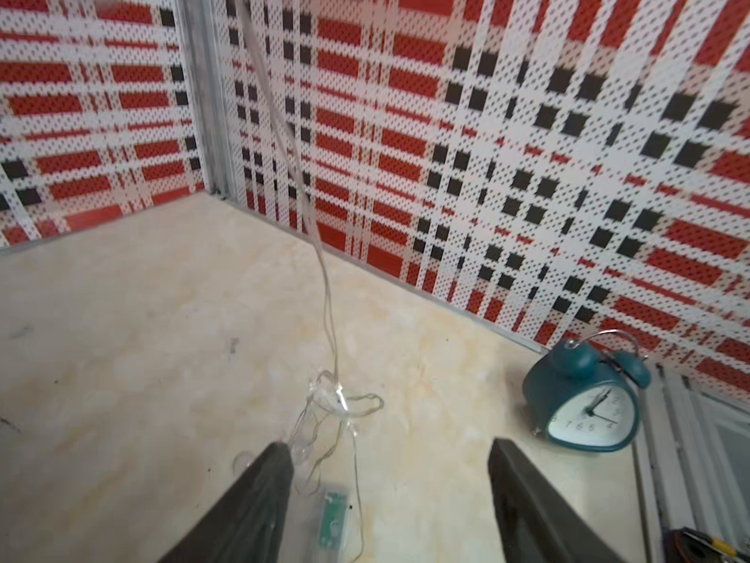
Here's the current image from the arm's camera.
the teal alarm clock at pixel <576, 388> forward offset from fingertips along the tool axis ... 14 cm
the teal alarm clock at pixel <576, 388> lateral offset from jaws ... right by 16 cm
